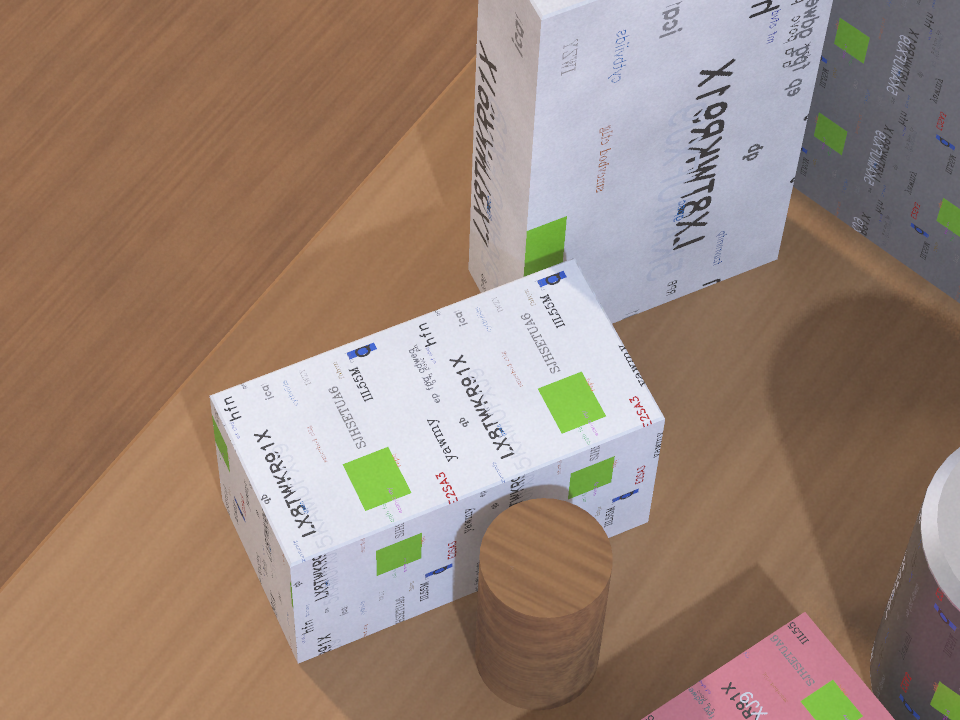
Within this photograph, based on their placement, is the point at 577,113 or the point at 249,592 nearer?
the point at 577,113

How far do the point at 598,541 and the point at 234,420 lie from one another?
0.387ft

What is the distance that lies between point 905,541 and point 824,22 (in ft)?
0.59

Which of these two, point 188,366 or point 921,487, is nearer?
point 921,487

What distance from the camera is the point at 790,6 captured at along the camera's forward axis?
0.83 m

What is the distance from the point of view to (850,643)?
89.5cm

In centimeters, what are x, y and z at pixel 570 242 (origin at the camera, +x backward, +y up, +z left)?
(-89.4, 3.8, -2.9)

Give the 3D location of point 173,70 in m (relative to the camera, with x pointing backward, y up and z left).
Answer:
(-1.813, 0.190, 0.201)

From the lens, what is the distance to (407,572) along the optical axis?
0.86 meters

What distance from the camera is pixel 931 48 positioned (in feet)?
2.87

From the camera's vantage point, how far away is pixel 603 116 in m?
0.84

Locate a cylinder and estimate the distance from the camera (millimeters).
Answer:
(541, 603), 823 millimeters

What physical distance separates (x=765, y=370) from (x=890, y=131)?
93mm

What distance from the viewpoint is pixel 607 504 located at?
0.89 m

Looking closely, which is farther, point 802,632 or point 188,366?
point 188,366

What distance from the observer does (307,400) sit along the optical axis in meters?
0.85

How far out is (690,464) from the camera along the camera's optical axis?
36.50 inches

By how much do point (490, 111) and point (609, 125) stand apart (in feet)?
0.14
